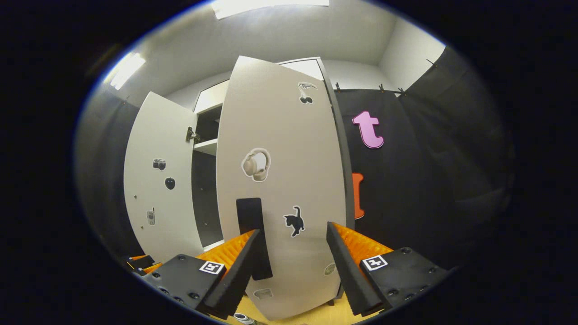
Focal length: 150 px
Input: Which lies at the greater depth: pixel (405, 192) or pixel (390, 98)?
A. pixel (405, 192)
B. pixel (390, 98)
Output: B
Input: When you look at this picture and think about how far things are from the camera, which would you say is nearer, pixel (392, 172) or pixel (185, 113)?
A. pixel (185, 113)
B. pixel (392, 172)
Output: A
Input: depth from camera for pixel (388, 158)
A. 50.6 inches
B. 17.0 inches
C. 87.3 inches
D. 29.4 inches
Output: D
Input: Range to pixel (394, 215)?
A. 12.2 inches
B. 26.6 inches
Output: B
Input: Can you tell how far pixel (234, 260) is from the camera?
A. 3.1 inches
B. 2.0 inches
C. 1.2 inches
Output: A
Input: How distant is pixel (185, 113) from pixel (392, 172)?
A. 43.1 inches
B. 81.9 inches
C. 11.9 inches
D. 22.6 inches
Output: A
